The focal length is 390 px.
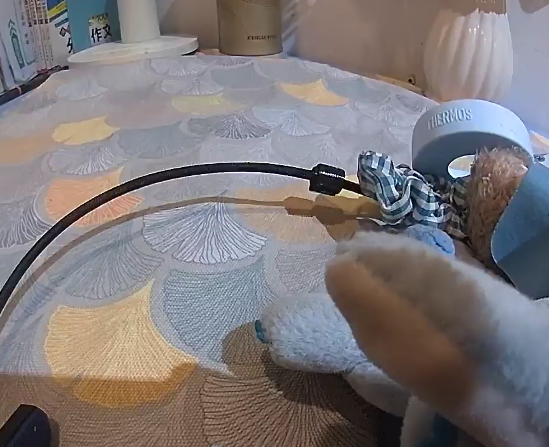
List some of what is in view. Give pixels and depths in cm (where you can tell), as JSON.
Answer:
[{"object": "Thermos lid", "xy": [468, 132], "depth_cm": 15.8}, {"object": "checked scarf", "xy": [406, 189], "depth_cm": 14.9}, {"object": "small brown plush", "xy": [490, 189], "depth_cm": 14.1}, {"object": "black cable", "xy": [41, 245]}, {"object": "white vase", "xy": [468, 48], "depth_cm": 30.1}]

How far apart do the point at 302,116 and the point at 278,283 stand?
0.164 m

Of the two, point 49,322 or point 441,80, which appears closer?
point 49,322

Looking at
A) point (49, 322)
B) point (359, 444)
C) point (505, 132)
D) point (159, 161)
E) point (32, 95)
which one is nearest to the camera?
point (359, 444)

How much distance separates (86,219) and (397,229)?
5.48 inches

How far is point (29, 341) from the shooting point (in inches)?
4.50

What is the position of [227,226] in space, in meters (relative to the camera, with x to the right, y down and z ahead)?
(-0.021, 0.001, 0.172)

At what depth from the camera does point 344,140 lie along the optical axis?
0.253 meters

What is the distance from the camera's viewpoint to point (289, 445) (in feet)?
0.327

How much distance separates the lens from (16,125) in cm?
25.9

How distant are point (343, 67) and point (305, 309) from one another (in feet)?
1.326

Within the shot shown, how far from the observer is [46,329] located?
0.119 m

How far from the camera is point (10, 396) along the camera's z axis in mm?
96

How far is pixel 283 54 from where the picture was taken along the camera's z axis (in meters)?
0.425

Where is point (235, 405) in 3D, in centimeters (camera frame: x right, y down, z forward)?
(-1.1, 5.4, 10.8)

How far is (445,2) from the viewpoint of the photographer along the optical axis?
1.015ft

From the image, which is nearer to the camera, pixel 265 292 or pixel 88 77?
pixel 265 292

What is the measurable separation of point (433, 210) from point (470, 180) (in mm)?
24
